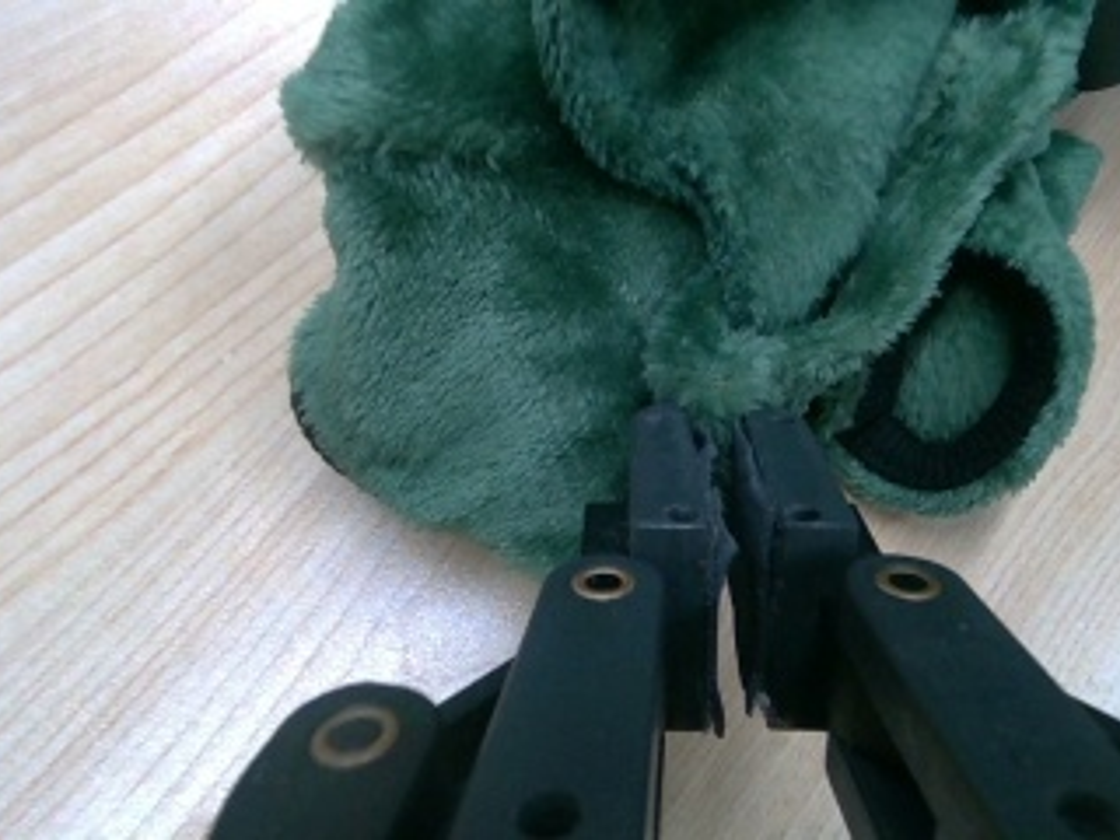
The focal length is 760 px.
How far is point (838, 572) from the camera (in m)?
0.076
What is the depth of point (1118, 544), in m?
0.146
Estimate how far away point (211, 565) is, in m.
0.127
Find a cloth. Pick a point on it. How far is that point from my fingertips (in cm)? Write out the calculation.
Where the fingertips would meet: pixel (698, 470), depth ≈ 11.4 cm
Cloth: pixel (712, 204), depth ≈ 11.3 cm
Forward = object depth - fingertip depth = 11.3 - 11.4 = -0.1 cm
Right of the fingertips ≈ 0.2 cm
Down from the fingertips ≈ -4.0 cm
Total distance = sqrt(forward^2 + right^2 + down^2) = sqrt((-0.1)^2 + 0.2^2 + (-4.0)^2) = 4.0 cm
